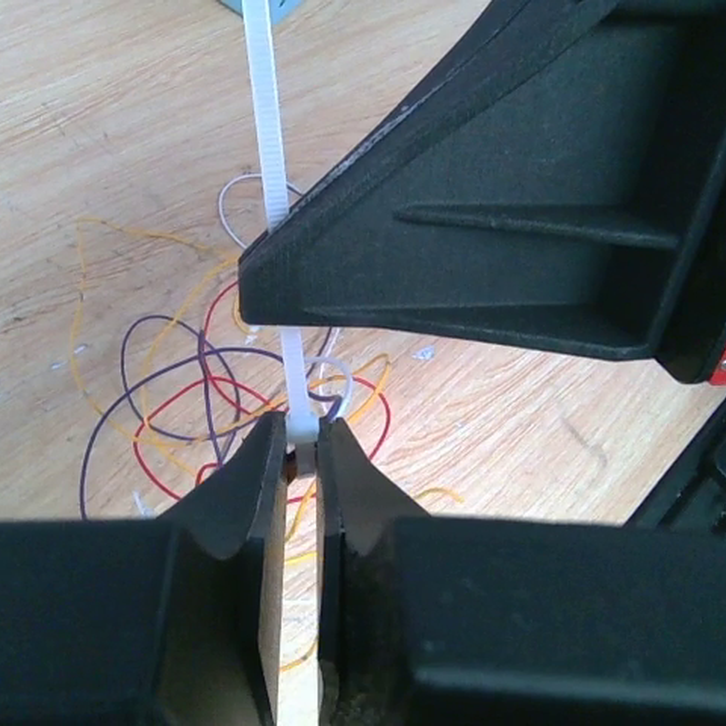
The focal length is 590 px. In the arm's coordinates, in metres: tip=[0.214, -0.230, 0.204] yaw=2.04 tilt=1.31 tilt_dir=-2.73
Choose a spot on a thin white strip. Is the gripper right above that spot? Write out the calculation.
Thin white strip: pixel (303, 422)
Going straight down, the gripper lands at: (277, 435)
Gap right in the image ~ 0.003 m
Gap up in the image ~ -0.003 m
Image right, in the arm's axes = (cos(yaw), sin(yaw)) = (cos(2.04), sin(2.04)) = (-0.452, 0.892)
Image up, in the arm's axes = (-sin(yaw), cos(yaw)) = (-0.892, -0.452)
Move = gap right * image right + gap up * image up = 0.003 * (-0.452, 0.892) + (-0.003) * (-0.892, -0.452) = (0.001, 0.004) m
Goal = tip + move = (0.214, -0.230) + (0.001, 0.004) = (0.215, -0.226) m
Length of the move = sqrt(0.001**2 + 0.004**2) = 0.004 m
Lined up (within 0.02 m)? 0.004 < 0.02, so yes
